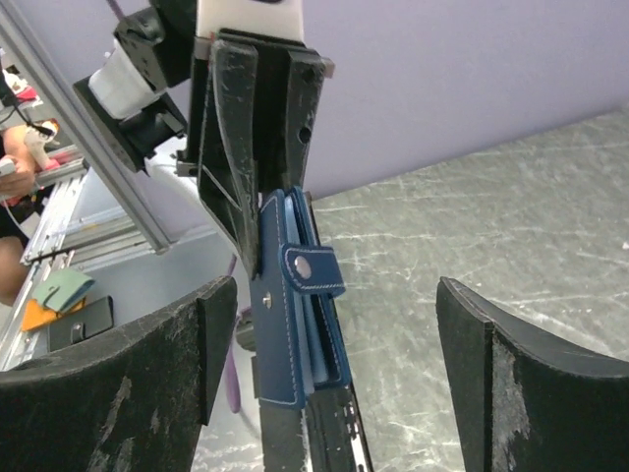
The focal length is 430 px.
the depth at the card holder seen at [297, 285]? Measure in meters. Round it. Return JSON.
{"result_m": 0.19}
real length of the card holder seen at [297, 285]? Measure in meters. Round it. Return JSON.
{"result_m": 0.10}
